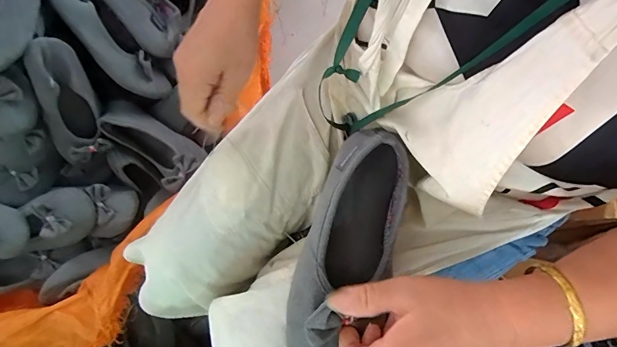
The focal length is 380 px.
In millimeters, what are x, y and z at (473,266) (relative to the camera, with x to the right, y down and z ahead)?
(174, 99, 393)

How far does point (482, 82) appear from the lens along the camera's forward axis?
0.747 feet

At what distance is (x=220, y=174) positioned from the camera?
0.431m

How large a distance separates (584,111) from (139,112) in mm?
673

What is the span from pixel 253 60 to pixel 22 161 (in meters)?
0.555

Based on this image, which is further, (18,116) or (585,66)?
(18,116)

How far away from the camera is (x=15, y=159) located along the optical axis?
2.174ft

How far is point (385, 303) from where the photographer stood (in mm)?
272

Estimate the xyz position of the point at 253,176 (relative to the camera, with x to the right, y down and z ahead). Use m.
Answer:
(-0.061, 0.003, 0.421)

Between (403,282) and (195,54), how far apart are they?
258 millimetres

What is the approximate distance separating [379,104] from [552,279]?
0.190 metres

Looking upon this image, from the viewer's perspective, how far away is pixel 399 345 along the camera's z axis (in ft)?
0.865

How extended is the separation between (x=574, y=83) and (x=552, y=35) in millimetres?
26

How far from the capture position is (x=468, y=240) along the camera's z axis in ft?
1.277

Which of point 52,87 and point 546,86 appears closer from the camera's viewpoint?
point 546,86

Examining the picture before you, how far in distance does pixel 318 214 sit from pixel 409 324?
0.404 ft

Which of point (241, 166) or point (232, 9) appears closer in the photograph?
point (232, 9)

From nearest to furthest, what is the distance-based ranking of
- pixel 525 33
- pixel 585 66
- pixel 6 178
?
pixel 585 66, pixel 525 33, pixel 6 178

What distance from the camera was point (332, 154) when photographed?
0.439 metres

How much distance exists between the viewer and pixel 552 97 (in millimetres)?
189

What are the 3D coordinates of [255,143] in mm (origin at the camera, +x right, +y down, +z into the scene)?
(-62, -34, 436)

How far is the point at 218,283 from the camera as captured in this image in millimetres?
433

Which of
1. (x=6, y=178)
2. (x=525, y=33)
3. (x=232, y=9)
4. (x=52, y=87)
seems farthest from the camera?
(x=6, y=178)
